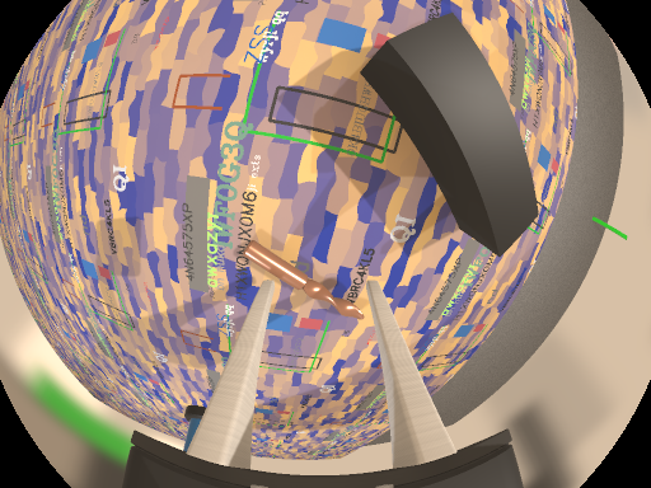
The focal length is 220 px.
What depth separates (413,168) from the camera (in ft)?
0.390

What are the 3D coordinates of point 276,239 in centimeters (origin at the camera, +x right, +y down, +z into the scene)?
(-3.0, -0.3, 13.1)

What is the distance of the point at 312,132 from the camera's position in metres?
0.106

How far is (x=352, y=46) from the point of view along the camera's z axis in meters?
0.085

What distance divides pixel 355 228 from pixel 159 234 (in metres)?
0.133

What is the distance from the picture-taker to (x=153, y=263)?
12.9 cm

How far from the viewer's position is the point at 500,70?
0.286ft

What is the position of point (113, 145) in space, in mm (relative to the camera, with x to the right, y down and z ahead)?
(-145, -67, 88)

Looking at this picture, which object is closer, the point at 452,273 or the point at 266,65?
the point at 266,65

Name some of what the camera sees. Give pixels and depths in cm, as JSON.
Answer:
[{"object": "block", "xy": [459, 127], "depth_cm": 6.9}]

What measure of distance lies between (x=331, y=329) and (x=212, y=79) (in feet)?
0.632

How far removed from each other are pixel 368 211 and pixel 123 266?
197 millimetres

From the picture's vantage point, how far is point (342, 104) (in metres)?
0.101

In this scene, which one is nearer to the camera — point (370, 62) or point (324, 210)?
point (370, 62)

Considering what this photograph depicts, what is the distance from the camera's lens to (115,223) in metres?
0.111

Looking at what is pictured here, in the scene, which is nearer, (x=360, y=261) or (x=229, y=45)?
(x=229, y=45)

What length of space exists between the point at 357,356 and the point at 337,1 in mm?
275

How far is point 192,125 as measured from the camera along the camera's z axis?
3.76 inches
